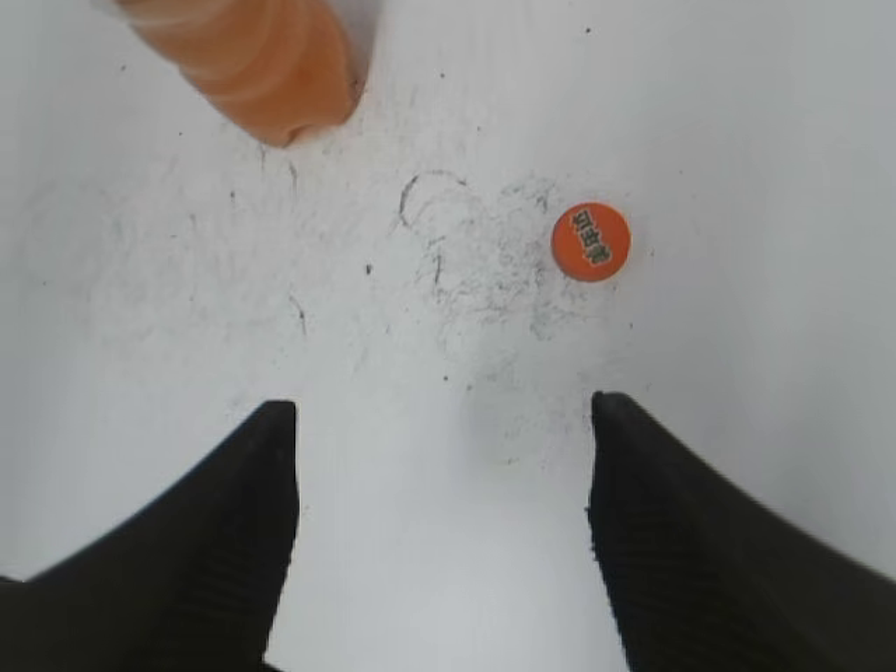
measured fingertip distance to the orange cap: 15.0cm
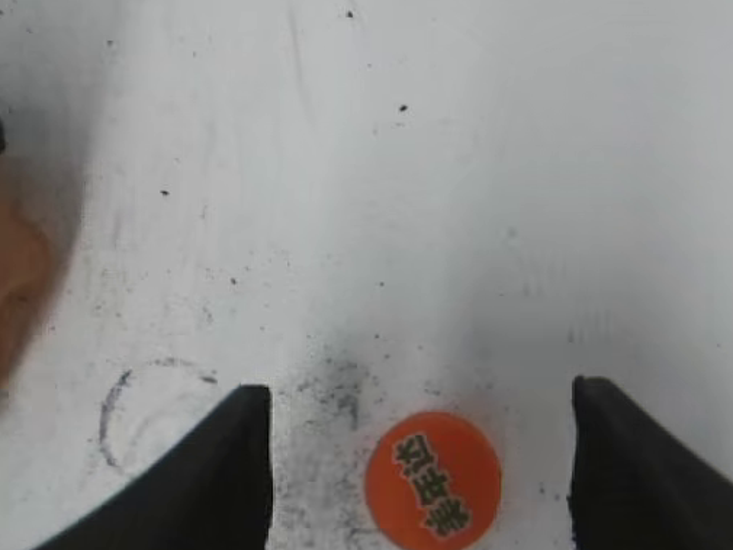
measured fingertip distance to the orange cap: 2.8cm
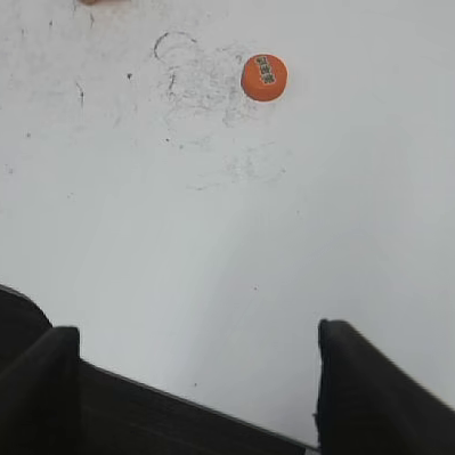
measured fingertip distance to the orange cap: 27.9cm
